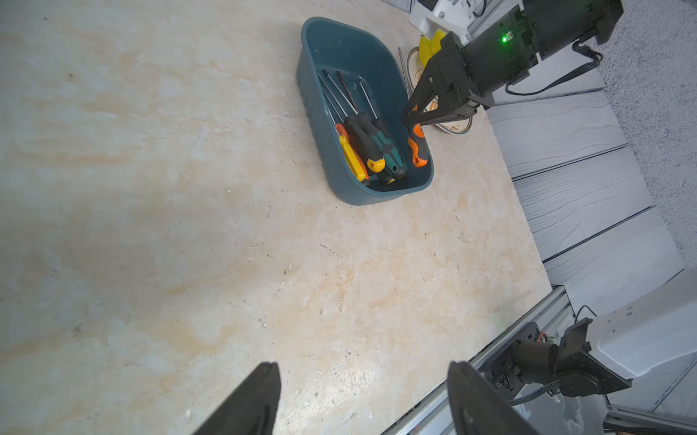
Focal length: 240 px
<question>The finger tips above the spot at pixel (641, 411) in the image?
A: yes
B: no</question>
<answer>A: yes</answer>
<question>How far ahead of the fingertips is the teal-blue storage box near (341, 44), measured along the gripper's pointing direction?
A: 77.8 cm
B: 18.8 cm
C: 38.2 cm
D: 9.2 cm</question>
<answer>C: 38.2 cm</answer>
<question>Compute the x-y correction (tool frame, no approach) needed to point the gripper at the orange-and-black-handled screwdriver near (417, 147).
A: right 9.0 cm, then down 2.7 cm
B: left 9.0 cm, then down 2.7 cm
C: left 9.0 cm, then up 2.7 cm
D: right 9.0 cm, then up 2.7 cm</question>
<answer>D: right 9.0 cm, then up 2.7 cm</answer>
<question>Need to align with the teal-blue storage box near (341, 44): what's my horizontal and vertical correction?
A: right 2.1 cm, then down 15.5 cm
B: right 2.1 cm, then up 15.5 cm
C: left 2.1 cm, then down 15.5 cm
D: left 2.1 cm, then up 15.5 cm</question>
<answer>D: left 2.1 cm, then up 15.5 cm</answer>
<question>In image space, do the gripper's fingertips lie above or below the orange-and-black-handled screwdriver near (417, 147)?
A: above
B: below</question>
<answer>B: below</answer>
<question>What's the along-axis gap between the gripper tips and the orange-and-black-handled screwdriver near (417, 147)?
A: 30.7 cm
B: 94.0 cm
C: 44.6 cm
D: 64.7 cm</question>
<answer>A: 30.7 cm</answer>
